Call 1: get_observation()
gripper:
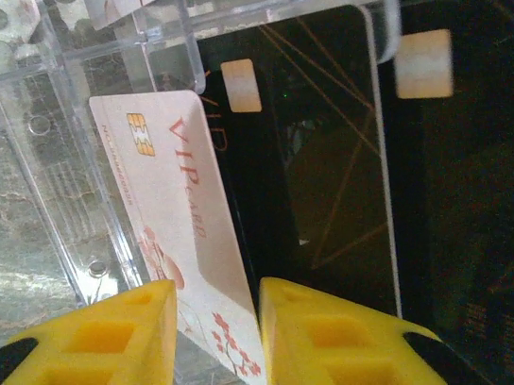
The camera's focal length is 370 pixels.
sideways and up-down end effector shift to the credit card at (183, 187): 0.8 cm left, 2.7 cm up
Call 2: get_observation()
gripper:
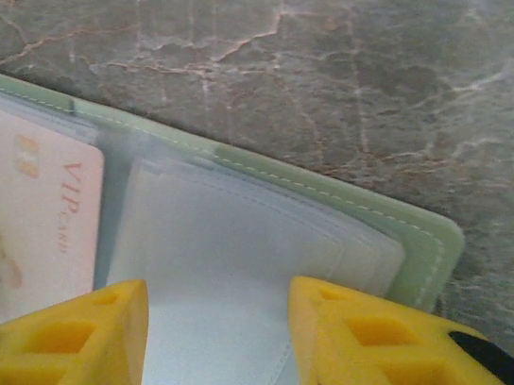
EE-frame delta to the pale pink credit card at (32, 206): 5.7 cm left, 0.9 cm up, 2.7 cm forward
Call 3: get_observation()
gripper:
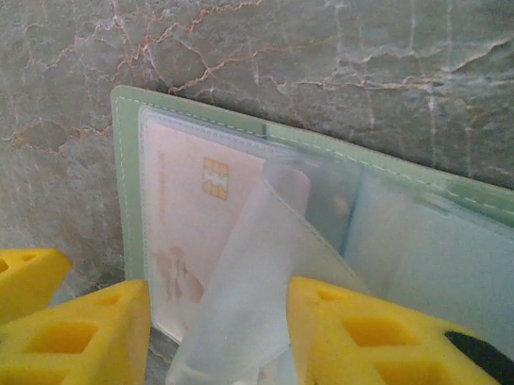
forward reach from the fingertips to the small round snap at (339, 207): 0.6 cm
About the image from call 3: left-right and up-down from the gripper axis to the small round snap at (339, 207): 2.9 cm right, 2.3 cm up
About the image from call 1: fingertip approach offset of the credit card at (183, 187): 0.7 cm
